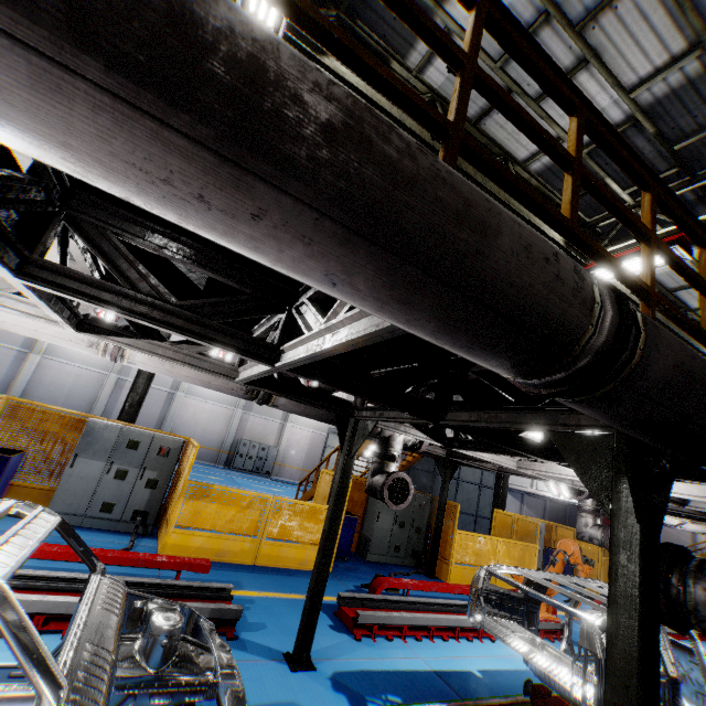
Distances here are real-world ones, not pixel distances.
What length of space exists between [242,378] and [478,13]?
3985 millimetres

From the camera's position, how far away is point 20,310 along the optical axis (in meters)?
3.98

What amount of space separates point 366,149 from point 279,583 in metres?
8.56

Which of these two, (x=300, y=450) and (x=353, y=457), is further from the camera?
(x=300, y=450)

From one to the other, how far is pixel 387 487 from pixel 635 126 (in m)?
7.36

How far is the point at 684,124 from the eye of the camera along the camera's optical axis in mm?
5785

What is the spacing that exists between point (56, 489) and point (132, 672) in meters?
6.52

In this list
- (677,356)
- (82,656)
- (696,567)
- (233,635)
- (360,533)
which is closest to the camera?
(677,356)

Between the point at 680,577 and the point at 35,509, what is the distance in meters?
4.88

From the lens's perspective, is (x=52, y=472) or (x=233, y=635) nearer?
(x=233, y=635)

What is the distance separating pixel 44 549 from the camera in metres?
4.84

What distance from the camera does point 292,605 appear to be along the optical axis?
21.4 ft

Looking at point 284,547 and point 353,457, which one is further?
point 284,547

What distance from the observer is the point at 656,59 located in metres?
5.08

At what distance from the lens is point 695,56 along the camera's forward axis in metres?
4.95

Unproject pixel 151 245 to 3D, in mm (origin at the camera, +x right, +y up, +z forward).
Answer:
(-1637, 875, 2871)

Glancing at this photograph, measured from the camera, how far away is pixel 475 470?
2308 cm

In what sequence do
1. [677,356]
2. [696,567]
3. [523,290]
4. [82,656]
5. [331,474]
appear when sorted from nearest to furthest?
[523,290] < [677,356] < [82,656] < [696,567] < [331,474]

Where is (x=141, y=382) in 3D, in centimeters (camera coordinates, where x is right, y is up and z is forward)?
(-593, -82, 991)

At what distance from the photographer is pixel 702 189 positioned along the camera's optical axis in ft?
21.9

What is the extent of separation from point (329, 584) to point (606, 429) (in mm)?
7606

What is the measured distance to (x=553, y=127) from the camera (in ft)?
20.6

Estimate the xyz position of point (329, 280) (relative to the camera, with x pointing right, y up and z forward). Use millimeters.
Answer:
(-65, 198, 967)
